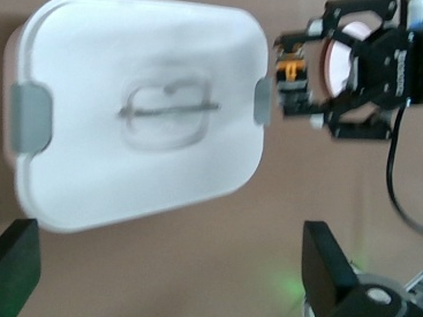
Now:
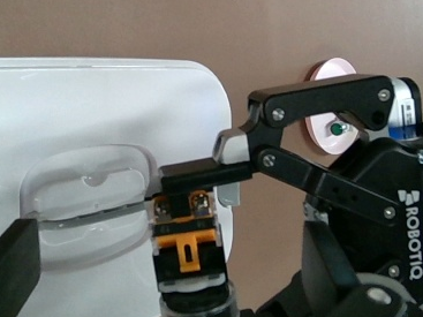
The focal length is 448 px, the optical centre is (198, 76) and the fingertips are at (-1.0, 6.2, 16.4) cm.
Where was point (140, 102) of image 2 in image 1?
[203, 35]
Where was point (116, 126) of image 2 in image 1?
[186, 52]
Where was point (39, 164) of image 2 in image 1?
[136, 73]
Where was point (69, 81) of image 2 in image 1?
[159, 15]
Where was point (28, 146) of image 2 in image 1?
[129, 60]
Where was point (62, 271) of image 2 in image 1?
[145, 151]
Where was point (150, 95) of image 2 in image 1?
[210, 31]
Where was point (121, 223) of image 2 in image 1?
[185, 124]
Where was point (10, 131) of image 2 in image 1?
[120, 48]
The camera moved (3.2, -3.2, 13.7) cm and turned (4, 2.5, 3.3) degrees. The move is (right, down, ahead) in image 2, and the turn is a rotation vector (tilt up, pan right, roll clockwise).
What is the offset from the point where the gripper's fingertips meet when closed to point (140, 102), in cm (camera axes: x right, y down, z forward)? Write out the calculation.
In image 1: (203, 35)
Lens distortion: small
Without the rotation = (203, 35) rotated by (-4, -2.5, -3.3) degrees = (182, 67)
Parallax in x = 182 − 140 = 42 px
Pixels from centre = 182 − 198 = -16 px
Depth = (focal length × move right − pixels from centre × move ahead) ÷ parallax = (448 × 3.2 − (-16) × 13.7) ÷ 42 = (1433.6 − (-219.2)) ÷ 42 = 1652.8 ÷ 42 = 39.4 cm
Right of the camera = (x − centre x) × depth ÷ focal length = (140 − 198) × 39.4 ÷ 448 = -5.1 cm
Down from the camera = (y − centre y) × depth ÷ focal length = (102 − 76) × 39.4 ÷ 448 = 2.3 cm
Offset = (right, down, depth) − fingertips = (-5.1, 2.3, 39.4) − (-1.0, 6.2, 16.4) = (-4.1, -3.9, 23.0) cm
Between the fingers? no
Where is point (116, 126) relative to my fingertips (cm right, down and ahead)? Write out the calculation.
In image 1: (186, 52)
Lens distortion: small
Without the rotation = (186, 52) rotated by (-4, -2.5, -3.3) degrees = (166, 85)
Parallax in x = 166 − 116 = 50 px
Pixels from centre = 166 − 198 = -32 px
Depth = (focal length × move right − pixels from centre × move ahead) ÷ parallax = (448 × 3.2 − (-32) × 13.7) ÷ 50 = (1433.6 − (-438.4)) ÷ 50 = 1872 ÷ 50 = 37.4 cm
Right of the camera = (x − centre x) × depth ÷ focal length = (116 − 198) × 37.4 ÷ 448 = -6.8 cm
Down from the camera = (y − centre y) × depth ÷ focal length = (126 − 76) × 37.4 ÷ 448 = 4.2 cm
Offset = (right, down, depth) − fingertips = (-6.8, 4.2, 37.4) − (-1.0, 6.2, 16.4) = (-5.8, -2.0, 21.0) cm
Between the fingers? no
